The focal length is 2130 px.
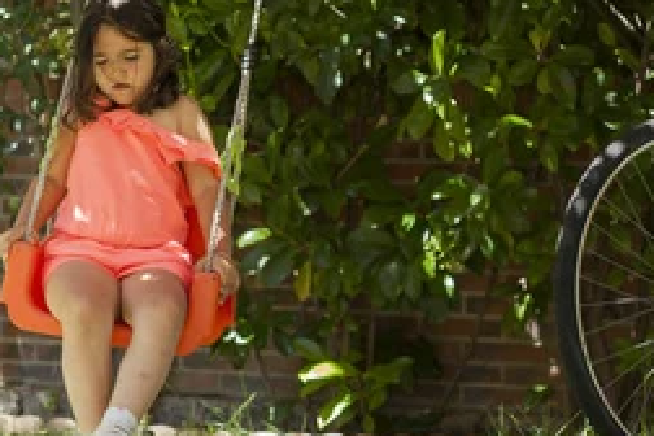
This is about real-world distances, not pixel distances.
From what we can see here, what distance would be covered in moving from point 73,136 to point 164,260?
49 centimetres

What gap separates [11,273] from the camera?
166 inches

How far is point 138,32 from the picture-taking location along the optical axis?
453cm

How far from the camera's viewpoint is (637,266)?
562 centimetres

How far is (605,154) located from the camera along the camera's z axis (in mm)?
4110

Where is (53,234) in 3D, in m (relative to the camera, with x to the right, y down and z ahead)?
(-0.58, 0.04, 4.49)

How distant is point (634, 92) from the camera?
5.52 meters

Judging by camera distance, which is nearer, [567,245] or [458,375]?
[567,245]

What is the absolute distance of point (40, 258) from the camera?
4287mm

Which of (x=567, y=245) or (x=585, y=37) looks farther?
(x=585, y=37)

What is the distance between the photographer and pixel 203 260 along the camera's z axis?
13.6 ft

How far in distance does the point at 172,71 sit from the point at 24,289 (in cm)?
69

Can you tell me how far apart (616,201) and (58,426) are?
1625 mm

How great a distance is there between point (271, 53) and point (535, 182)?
79 centimetres

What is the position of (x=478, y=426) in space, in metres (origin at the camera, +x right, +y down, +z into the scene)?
(0.41, 0.57, 5.83)

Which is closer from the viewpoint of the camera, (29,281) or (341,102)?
(29,281)

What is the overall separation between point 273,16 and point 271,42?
68 mm

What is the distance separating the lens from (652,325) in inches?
225

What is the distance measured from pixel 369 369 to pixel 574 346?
5.33ft

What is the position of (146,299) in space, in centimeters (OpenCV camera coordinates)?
(-36, 16, 421)

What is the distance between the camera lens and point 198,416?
238 inches
